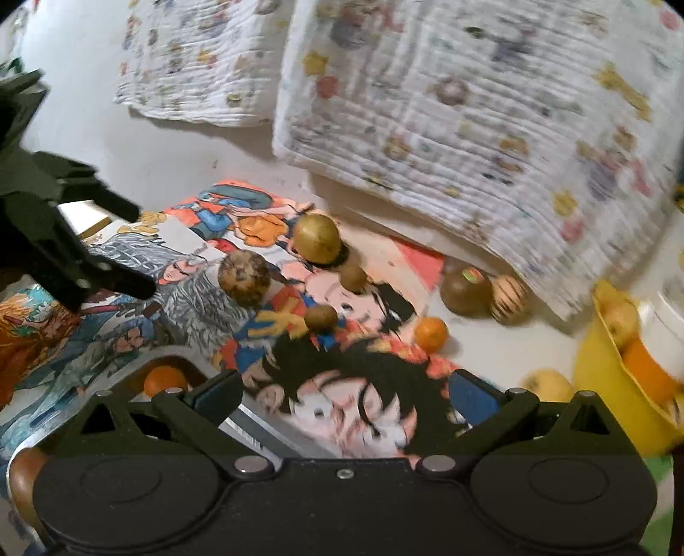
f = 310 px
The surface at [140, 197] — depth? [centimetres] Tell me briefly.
It's about 65.0 centimetres away.
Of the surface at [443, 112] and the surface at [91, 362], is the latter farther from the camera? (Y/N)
N
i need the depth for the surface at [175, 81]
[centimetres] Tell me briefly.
41.6 centimetres from the camera.
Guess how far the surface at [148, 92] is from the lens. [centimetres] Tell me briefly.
I'd estimate 45.2 centimetres.
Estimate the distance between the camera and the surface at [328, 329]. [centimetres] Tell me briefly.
28.7 centimetres or so.
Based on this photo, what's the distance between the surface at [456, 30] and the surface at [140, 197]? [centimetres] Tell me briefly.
Straight line: 75.4 centimetres.
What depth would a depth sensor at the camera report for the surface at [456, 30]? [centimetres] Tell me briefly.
Looks like 22.7 centimetres.
